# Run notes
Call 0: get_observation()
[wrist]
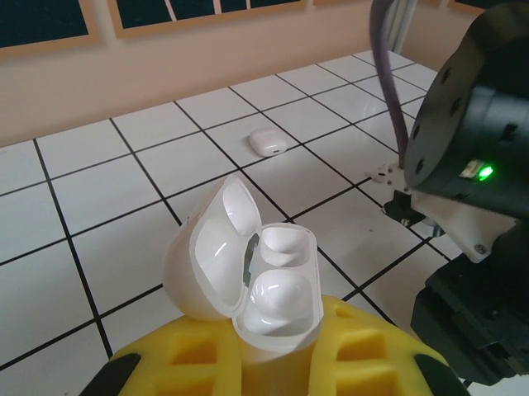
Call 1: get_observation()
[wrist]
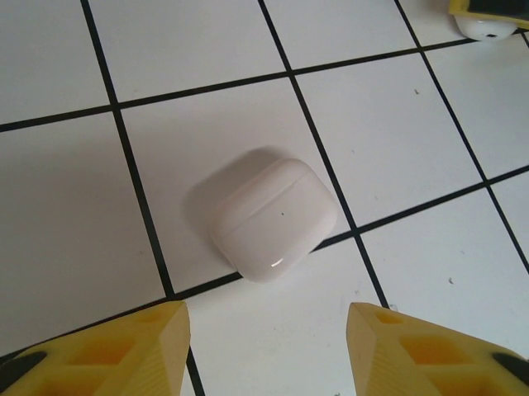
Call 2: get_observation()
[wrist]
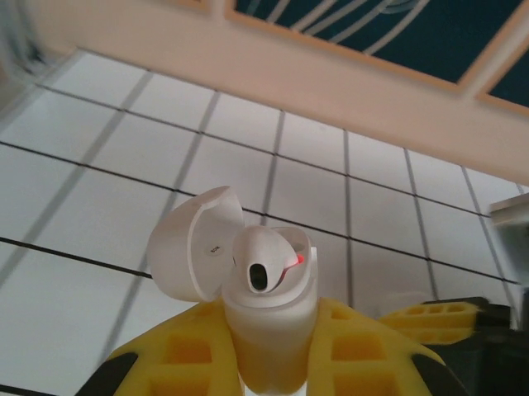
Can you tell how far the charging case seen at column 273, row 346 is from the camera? 71 millimetres
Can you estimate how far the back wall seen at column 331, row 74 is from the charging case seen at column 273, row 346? 433 millimetres
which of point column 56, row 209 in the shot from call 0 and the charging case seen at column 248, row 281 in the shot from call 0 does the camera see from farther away Point column 56, row 209 in the shot from call 0
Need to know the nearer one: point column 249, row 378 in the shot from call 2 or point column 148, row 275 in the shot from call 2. Point column 249, row 378 in the shot from call 2
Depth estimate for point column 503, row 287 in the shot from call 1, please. 188 millimetres
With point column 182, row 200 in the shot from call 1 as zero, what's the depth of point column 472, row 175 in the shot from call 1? 43 millimetres
